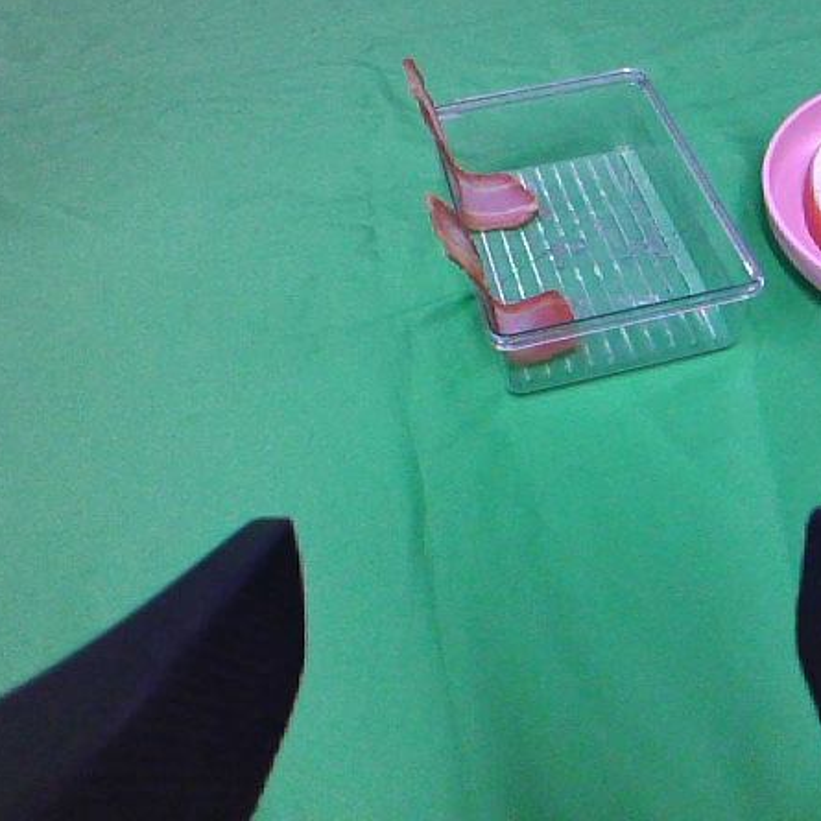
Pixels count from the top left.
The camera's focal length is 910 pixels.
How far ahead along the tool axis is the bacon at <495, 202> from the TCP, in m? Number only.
0.431

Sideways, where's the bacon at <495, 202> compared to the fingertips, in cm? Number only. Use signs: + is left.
2.4

